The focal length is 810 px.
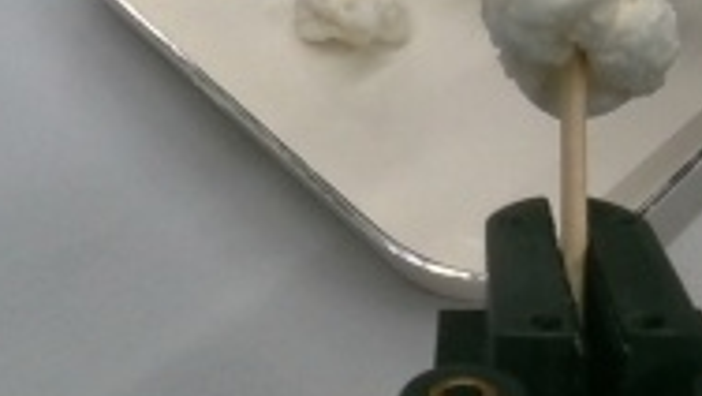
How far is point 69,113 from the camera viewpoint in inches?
7.11

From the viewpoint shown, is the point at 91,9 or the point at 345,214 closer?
the point at 345,214

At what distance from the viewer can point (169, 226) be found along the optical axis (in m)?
0.164

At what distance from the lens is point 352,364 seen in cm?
14.7

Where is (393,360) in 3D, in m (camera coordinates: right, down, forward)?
(0.008, 0.030, 0.148)

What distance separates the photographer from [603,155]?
0.179 meters

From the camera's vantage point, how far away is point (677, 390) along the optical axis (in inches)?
2.66

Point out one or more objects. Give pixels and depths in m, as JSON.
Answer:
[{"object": "thin wooden skewer", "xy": [573, 147], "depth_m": 0.093}]

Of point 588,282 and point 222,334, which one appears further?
point 222,334

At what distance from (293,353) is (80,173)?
5.8 cm

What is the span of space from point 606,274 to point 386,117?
10.6 centimetres

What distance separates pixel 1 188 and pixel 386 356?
0.268 ft

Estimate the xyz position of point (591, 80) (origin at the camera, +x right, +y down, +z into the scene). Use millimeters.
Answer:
(29, -14, 95)

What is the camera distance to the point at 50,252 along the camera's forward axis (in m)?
0.160

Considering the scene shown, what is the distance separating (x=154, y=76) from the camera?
0.189 meters

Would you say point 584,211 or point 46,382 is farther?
point 46,382

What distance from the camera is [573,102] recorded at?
0.094 meters

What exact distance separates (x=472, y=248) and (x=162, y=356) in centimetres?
6.1
